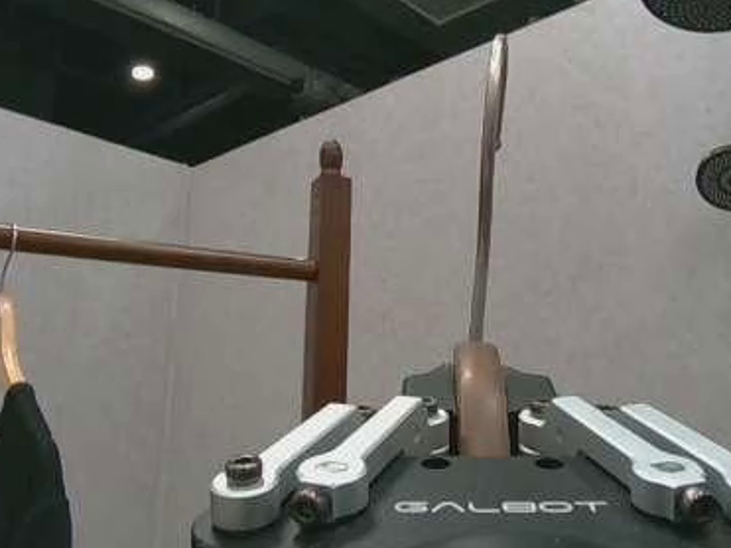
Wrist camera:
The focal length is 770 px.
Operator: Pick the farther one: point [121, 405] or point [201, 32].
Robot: point [201, 32]
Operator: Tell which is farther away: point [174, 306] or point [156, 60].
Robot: point [156, 60]
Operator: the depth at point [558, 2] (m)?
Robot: 4.23m
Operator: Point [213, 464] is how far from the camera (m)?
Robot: 2.39m
